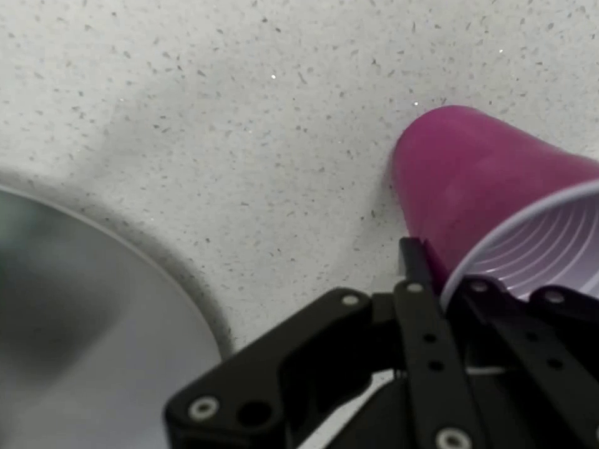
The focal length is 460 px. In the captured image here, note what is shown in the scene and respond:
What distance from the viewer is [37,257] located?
0.248 metres

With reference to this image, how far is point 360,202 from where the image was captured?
245 millimetres

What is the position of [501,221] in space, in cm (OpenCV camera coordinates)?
(5.4, -0.1, 11.8)

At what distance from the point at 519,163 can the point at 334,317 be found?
0.074 meters

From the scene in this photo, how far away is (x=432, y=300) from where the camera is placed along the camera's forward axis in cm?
11.1

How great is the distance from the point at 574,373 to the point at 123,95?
0.672 ft

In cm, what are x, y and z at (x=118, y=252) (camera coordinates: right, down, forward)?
(-9.2, 1.4, 24.2)

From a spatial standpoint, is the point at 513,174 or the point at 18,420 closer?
the point at 513,174

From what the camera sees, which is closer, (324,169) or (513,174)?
(513,174)

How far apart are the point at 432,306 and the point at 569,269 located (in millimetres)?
102

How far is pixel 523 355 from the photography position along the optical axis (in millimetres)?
88

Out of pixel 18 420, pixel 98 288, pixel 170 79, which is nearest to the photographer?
pixel 170 79

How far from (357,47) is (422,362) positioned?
0.161 m

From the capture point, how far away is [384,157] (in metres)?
0.233

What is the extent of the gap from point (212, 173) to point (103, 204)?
5.7 cm

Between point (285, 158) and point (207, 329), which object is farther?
point (207, 329)

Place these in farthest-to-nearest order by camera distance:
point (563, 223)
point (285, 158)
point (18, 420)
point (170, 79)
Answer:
point (18, 420) → point (285, 158) → point (170, 79) → point (563, 223)

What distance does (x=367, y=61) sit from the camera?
0.209 metres

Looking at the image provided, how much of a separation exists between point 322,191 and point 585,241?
0.410 ft

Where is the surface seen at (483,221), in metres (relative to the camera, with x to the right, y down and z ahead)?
(0.052, -0.001, 0.125)

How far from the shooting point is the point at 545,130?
0.751ft

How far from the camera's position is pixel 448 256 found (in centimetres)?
13.4

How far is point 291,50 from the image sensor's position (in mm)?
206
